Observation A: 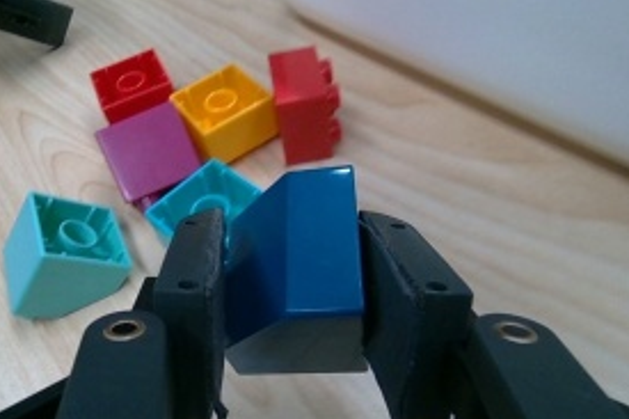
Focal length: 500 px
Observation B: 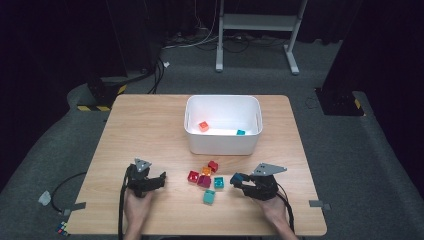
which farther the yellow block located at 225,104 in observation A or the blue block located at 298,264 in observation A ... The yellow block.
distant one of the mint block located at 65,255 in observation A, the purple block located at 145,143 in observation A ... The purple block.
